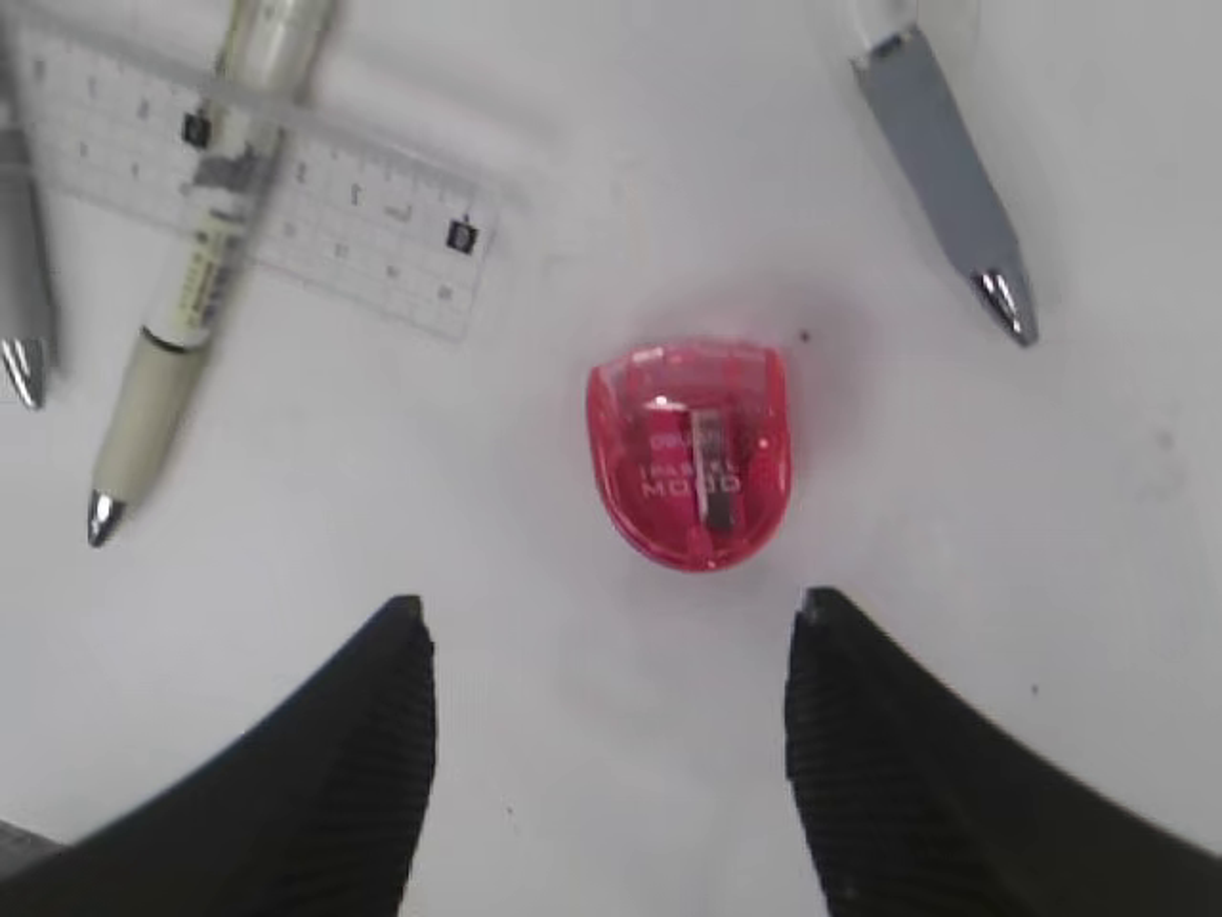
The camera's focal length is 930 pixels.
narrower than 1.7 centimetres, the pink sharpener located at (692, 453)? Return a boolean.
false
